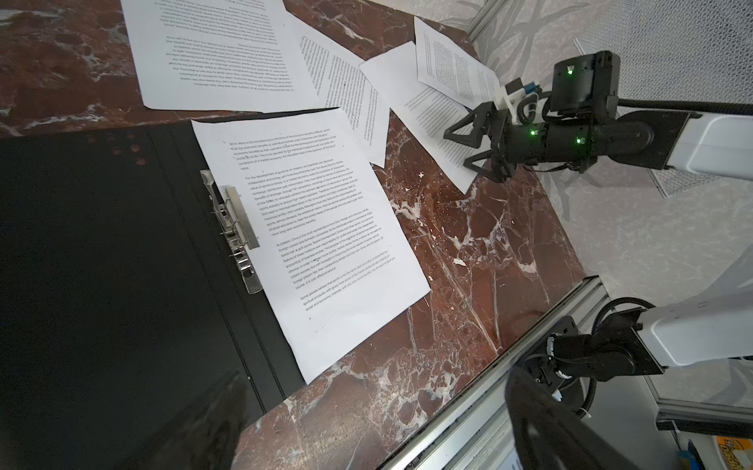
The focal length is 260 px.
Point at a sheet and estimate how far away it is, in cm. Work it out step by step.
Pixel: (333, 258)
Edge pixels: (270, 119), (368, 336)
Size in pixels = sqrt((368 - 270)**2 + (336 - 119)**2) = 238 px
Real size ~ 29.8 cm
Distance = focal length * real size / size in pixels = 260 * 29.8 / 238 = 32.6 cm
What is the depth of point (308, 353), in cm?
28.7
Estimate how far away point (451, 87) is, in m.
0.622
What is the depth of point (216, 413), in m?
0.077
